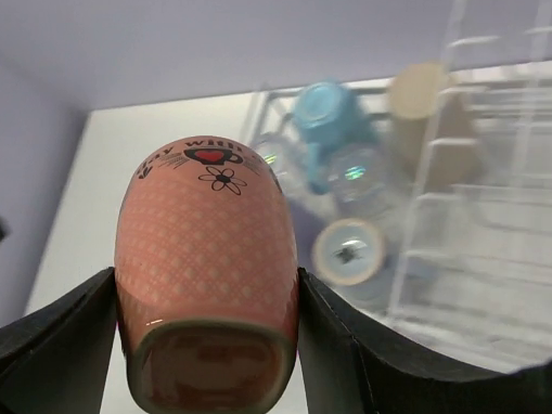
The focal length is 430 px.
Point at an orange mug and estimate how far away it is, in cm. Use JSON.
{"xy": [206, 260], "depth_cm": 11.7}
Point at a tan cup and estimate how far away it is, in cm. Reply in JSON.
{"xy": [413, 89], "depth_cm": 38.7}
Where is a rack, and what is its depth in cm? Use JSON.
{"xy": [488, 307], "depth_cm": 45.1}
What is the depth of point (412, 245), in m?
0.511
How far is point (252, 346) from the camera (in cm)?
12.1
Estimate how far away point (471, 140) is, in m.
0.439
